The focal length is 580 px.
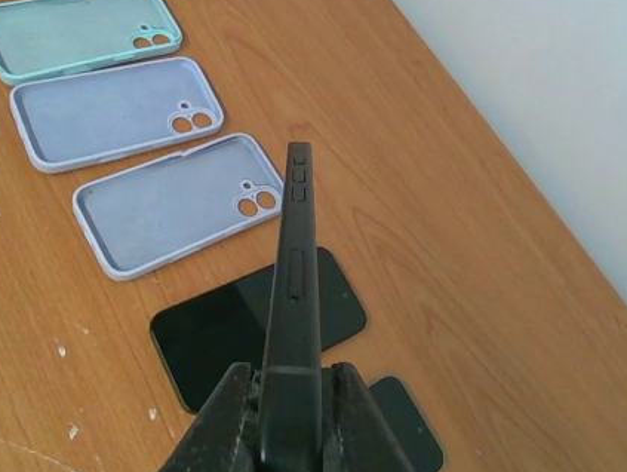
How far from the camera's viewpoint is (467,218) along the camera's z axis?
1.722 feet

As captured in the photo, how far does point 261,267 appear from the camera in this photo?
1.396 feet

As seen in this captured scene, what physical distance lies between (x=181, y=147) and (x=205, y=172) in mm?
29

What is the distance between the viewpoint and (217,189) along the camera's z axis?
17.32 inches

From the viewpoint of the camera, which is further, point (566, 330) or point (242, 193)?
point (566, 330)

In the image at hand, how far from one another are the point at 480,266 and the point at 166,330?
0.273 metres

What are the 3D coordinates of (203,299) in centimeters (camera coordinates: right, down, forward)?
(-7.5, 4.3, 40.0)

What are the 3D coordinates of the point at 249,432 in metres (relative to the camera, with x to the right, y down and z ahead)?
(-0.009, 0.027, 0.081)

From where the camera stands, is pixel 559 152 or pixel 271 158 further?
pixel 559 152

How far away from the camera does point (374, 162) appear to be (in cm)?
51.3

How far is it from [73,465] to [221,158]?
23.5cm

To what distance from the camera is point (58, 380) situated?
35.0 centimetres

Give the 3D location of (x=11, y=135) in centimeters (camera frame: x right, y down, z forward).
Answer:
(-21.7, -7.2, 40.1)

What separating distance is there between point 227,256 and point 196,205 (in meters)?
0.044

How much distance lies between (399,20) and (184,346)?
41.8cm

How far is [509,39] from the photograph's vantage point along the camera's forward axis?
0.541m

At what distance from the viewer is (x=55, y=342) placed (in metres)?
0.359

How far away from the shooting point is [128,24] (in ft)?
1.556

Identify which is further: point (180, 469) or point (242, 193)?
point (242, 193)

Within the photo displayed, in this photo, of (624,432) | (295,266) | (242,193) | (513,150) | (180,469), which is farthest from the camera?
(513,150)

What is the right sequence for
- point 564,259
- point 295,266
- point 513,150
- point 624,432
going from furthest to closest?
1. point 513,150
2. point 564,259
3. point 624,432
4. point 295,266

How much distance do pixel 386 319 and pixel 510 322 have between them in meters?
0.116

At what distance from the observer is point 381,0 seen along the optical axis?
2.012 feet
